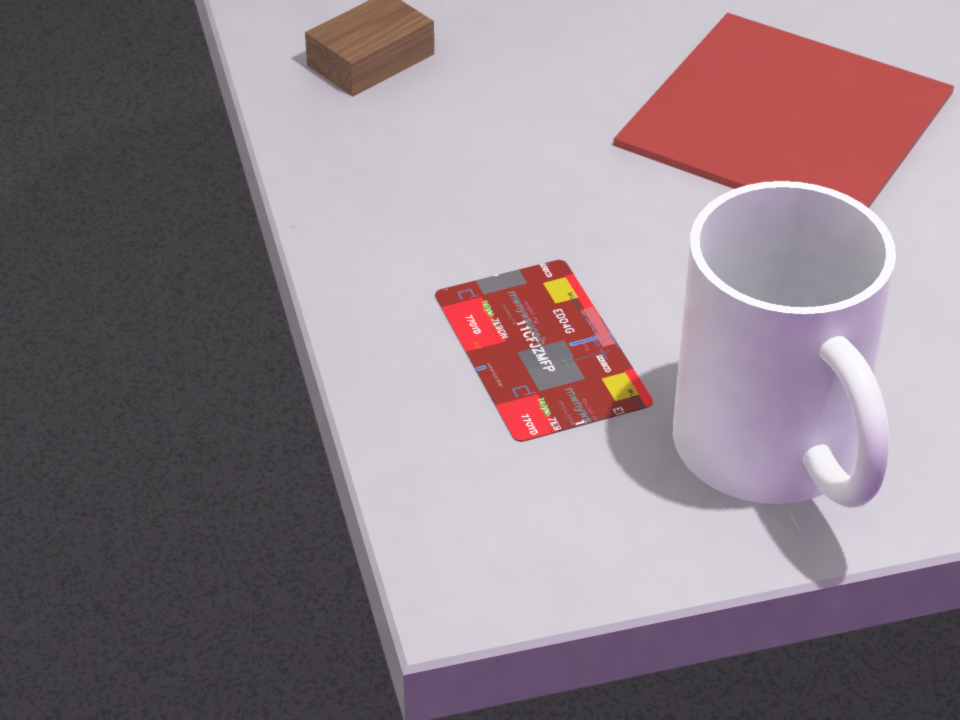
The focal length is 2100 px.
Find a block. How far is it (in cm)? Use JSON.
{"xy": [369, 44], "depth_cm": 88.8}
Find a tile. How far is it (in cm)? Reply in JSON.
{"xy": [784, 113], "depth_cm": 87.6}
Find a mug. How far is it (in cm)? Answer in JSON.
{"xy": [784, 360], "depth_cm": 67.4}
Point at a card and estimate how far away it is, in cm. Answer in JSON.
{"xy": [542, 350], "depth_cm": 77.5}
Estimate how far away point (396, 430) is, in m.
0.746
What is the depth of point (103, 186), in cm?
203.4
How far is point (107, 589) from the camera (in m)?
1.664
